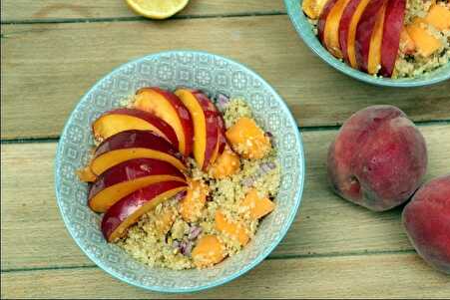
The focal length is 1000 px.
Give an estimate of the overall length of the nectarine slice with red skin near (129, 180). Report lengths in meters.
0.056 m.
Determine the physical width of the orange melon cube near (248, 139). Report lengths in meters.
0.022 m.
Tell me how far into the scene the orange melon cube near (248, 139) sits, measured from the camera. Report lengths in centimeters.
65.8 cm.
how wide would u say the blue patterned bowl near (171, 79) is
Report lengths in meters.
0.157 m.
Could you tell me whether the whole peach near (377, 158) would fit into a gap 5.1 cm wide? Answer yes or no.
No.
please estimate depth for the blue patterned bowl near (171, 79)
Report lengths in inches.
26.6 in.
